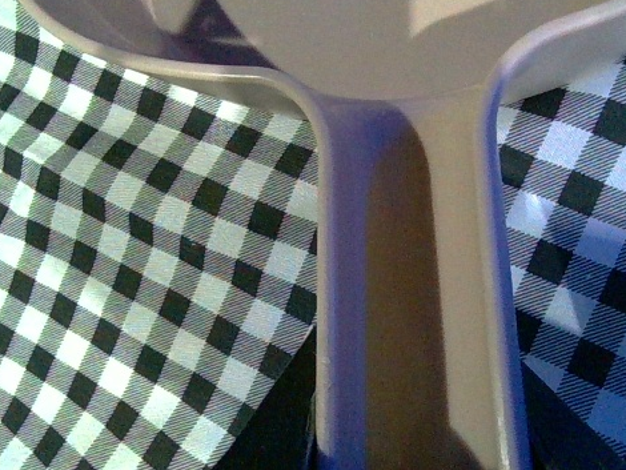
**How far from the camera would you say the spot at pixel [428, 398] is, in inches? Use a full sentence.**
The camera is separated from the spot at pixel [428, 398] by 3.2 in.

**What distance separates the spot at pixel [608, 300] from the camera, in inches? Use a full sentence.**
The distance between the lens and the spot at pixel [608, 300] is 5.2 in.

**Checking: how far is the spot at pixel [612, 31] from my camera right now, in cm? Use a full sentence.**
The estimated depth of the spot at pixel [612, 31] from the camera is 8.3 cm.

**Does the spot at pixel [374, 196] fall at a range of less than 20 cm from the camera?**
yep

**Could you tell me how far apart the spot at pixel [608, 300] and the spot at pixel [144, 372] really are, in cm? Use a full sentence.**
Measured point to point, the spot at pixel [608, 300] and the spot at pixel [144, 372] are 14.0 cm apart.

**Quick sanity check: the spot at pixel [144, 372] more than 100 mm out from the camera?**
yep

